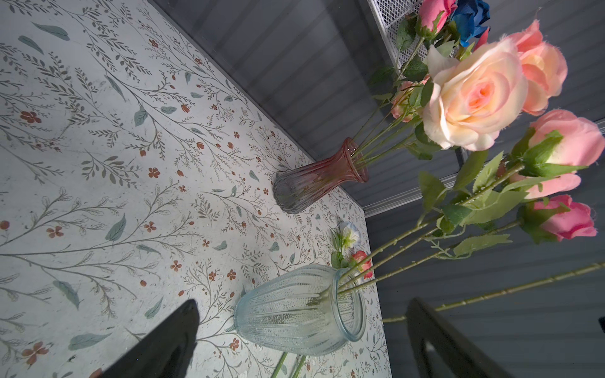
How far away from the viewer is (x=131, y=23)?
382 millimetres

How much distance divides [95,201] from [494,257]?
1007 millimetres

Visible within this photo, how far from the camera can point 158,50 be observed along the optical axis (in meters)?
0.41

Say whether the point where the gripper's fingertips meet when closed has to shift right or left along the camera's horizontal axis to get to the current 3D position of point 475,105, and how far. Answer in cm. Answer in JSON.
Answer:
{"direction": "right", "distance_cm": 14.8}

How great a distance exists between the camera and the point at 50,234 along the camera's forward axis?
22.2 cm

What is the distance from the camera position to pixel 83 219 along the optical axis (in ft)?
0.81

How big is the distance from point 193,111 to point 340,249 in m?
0.55

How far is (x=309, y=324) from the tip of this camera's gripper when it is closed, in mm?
179

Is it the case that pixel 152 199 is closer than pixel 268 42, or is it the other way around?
pixel 152 199

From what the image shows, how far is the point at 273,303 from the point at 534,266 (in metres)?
0.81

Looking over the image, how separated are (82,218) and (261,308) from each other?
0.24 meters

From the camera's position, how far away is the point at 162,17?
0.44 metres

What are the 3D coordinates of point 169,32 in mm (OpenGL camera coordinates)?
(-280, 308, -446)

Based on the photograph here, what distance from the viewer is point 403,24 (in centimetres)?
40.0

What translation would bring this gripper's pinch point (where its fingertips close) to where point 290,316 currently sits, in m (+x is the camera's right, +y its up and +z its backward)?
(-0.015, -0.094, -0.164)

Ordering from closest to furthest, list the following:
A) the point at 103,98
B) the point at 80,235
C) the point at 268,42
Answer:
the point at 80,235 → the point at 103,98 → the point at 268,42

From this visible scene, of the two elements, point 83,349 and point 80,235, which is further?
point 80,235

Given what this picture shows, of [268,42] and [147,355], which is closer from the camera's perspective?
[147,355]

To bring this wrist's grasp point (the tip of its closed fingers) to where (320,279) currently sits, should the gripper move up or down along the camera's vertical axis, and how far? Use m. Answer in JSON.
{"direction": "down", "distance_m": 0.055}

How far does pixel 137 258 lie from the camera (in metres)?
0.27

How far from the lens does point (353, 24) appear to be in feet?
1.62

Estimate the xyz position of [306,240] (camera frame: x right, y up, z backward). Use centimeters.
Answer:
(0.9, -13.0, -57.2)

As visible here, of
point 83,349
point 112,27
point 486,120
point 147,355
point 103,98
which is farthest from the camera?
point 112,27

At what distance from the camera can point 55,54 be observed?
0.28m

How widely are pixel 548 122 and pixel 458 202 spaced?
0.10m

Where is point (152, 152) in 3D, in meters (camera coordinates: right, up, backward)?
(-0.236, 0.054, -0.333)

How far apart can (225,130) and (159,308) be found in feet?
1.11
